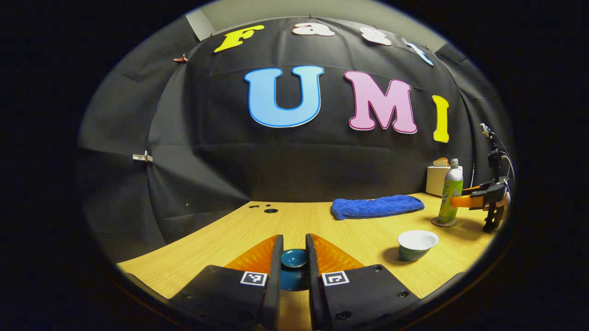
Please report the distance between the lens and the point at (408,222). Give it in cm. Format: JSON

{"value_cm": 30.7}

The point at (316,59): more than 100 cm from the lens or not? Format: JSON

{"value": false}

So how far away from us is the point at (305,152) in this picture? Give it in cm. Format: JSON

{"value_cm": 58.4}

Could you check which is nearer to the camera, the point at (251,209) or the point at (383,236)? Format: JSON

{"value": "point at (383,236)"}

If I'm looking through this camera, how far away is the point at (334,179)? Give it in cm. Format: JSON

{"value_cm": 60.4}

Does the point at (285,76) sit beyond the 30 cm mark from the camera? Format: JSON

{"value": true}

